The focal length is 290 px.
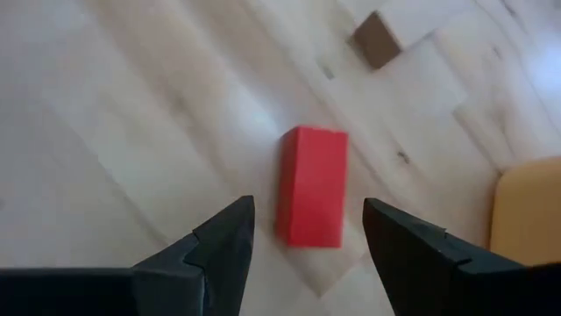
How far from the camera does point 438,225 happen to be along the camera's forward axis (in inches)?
7.51

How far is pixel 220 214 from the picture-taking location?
87 mm

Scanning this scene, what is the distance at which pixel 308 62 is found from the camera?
0.578 feet

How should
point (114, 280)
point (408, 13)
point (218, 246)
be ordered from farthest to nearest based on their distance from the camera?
point (408, 13) → point (218, 246) → point (114, 280)

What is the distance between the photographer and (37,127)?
0.138m

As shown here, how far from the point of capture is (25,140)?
13.7 centimetres

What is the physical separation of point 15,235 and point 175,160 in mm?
81

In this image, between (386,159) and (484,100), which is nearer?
(386,159)

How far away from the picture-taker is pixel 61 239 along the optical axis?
0.451ft

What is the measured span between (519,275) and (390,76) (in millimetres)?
168

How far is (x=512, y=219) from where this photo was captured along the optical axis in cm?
17.9

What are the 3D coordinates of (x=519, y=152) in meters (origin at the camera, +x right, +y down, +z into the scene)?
(0.179, -0.006, 0.213)

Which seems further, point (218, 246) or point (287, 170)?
point (287, 170)

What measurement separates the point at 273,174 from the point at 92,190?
9.5 centimetres

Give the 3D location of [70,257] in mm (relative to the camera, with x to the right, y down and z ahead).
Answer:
(-106, 48, 138)

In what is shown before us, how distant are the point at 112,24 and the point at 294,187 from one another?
0.131 m

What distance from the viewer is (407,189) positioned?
18.7 centimetres

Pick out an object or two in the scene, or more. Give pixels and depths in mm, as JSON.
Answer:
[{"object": "small brown cube", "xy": [377, 39], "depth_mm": 170}, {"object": "red block", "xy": [312, 197], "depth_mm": 141}]
